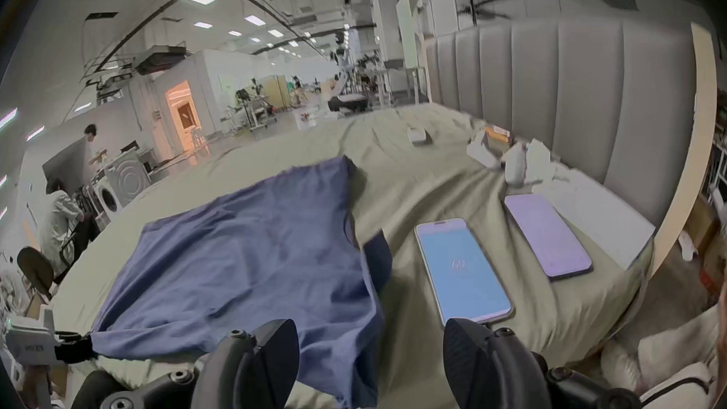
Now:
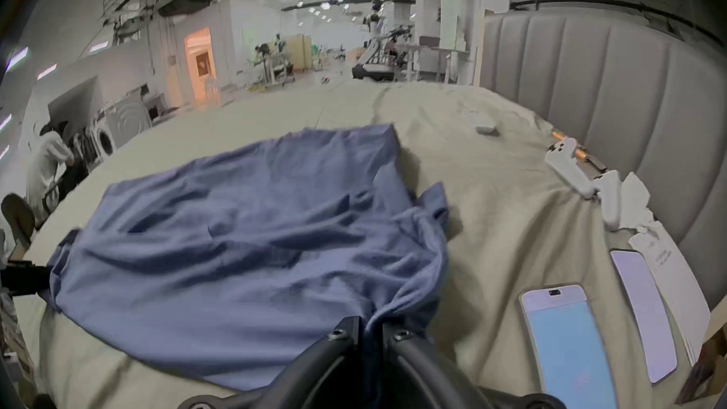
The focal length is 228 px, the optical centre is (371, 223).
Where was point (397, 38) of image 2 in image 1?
[366, 64]
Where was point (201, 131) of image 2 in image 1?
[211, 178]
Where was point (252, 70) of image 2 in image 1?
[234, 116]
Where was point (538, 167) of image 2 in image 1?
[457, 158]
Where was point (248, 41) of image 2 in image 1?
[227, 88]
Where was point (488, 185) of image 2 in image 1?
[410, 179]
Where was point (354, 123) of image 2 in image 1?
[325, 157]
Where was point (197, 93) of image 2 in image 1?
[185, 144]
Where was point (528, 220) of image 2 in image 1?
[430, 192]
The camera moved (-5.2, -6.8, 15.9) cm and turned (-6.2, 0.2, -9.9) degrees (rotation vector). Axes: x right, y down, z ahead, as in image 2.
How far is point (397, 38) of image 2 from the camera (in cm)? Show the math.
In image 1: (366, 64)
Lens distortion: too large to triangulate
Estimated depth: about 305.8 cm
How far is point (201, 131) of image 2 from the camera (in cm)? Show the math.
In image 1: (211, 178)
Lens distortion: too large to triangulate
Estimated depth: about 49.5 cm
